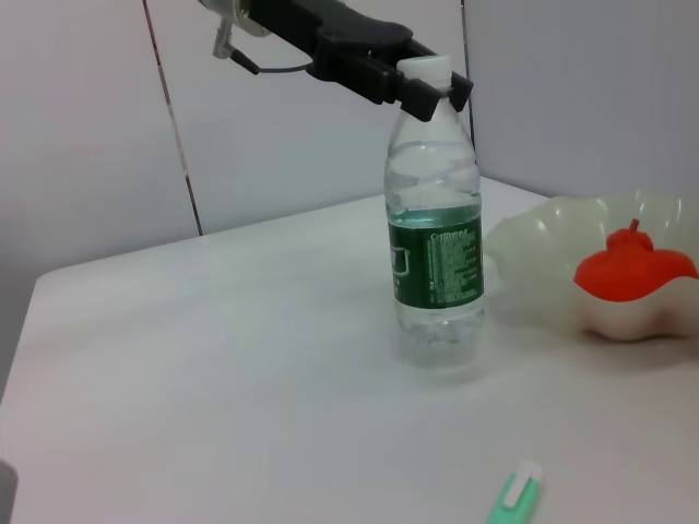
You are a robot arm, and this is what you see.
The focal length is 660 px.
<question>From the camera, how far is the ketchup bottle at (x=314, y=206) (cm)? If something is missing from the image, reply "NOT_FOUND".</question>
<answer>NOT_FOUND</answer>
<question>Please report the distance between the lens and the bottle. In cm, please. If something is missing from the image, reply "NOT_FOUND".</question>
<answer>43.8 cm.</answer>
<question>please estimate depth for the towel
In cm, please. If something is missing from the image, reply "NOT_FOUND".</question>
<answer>NOT_FOUND</answer>
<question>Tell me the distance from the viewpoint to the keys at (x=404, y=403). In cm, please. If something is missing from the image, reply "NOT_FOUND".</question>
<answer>NOT_FOUND</answer>
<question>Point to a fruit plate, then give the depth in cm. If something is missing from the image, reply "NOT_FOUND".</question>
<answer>(x=536, y=235), 55.9 cm</answer>
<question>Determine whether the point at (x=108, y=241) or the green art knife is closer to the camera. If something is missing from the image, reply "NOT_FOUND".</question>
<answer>The green art knife.</answer>
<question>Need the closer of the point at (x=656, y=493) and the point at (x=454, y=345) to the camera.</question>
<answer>The point at (x=656, y=493).</answer>
